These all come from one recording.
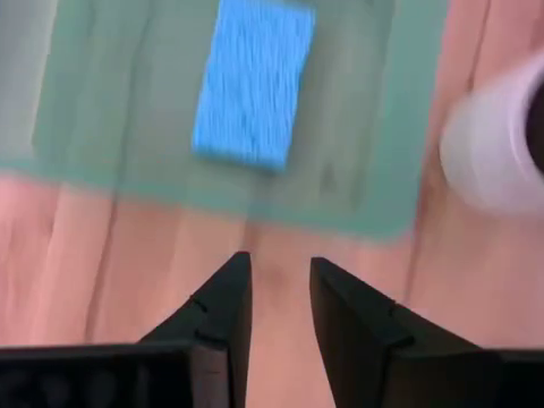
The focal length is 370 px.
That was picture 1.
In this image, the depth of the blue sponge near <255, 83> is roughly 9 in.
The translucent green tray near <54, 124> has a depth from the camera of 9 in.
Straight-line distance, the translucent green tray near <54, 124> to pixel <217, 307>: 9 in.
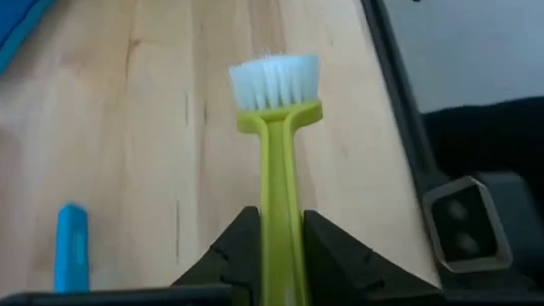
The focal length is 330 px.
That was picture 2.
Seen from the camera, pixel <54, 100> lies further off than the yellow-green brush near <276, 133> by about 3 in.
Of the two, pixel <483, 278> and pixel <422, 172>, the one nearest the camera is pixel <483, 278>.
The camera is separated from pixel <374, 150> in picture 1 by 10 in.
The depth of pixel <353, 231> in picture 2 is 8 in.
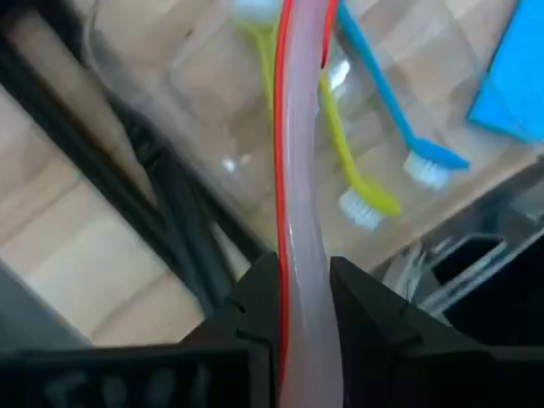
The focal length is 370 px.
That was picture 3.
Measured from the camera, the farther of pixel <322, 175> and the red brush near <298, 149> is pixel <322, 175>.
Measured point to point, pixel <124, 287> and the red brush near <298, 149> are 10 in apart.
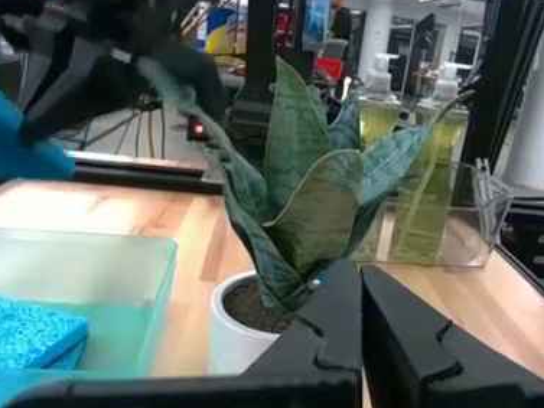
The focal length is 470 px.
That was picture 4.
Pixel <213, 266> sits 17 in from the camera.
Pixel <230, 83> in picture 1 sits 9 in from the camera.
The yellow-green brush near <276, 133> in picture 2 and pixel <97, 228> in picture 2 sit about 5 in from each other.
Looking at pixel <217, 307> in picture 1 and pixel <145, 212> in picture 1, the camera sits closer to pixel <217, 307> in picture 1.
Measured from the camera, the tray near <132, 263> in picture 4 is 16 in away.
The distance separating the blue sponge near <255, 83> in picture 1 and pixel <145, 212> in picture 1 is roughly 4 in.
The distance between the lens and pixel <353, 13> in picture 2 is 11 in.
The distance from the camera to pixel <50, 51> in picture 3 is 10 in.
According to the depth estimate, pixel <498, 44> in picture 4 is 27 in from the camera.
